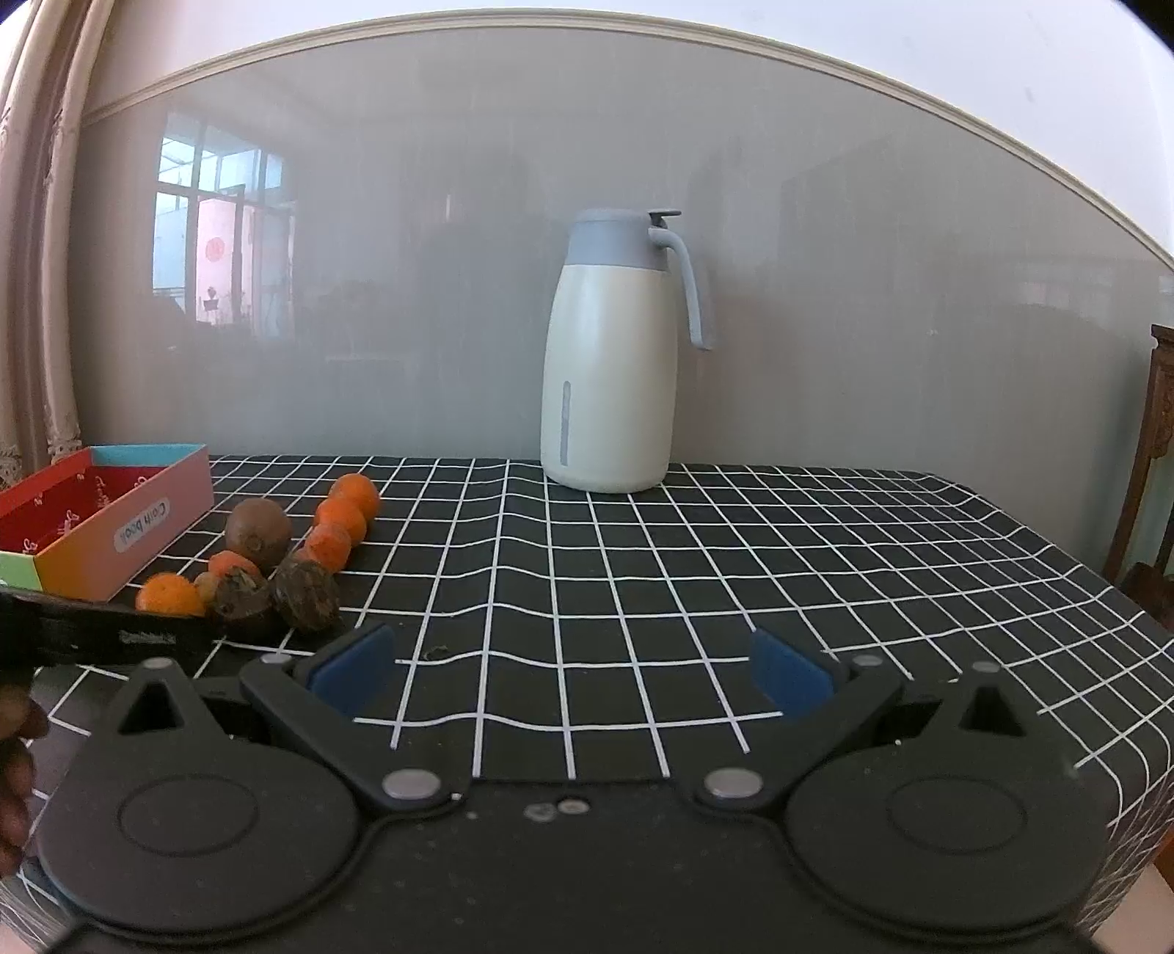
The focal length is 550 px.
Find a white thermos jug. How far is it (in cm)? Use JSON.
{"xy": [609, 376], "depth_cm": 48.3}
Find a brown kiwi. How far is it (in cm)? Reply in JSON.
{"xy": [258, 531], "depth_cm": 32.5}
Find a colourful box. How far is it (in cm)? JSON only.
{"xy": [111, 521], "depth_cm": 27.3}
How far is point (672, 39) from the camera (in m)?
0.48
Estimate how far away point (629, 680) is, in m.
0.27
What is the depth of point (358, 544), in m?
0.39
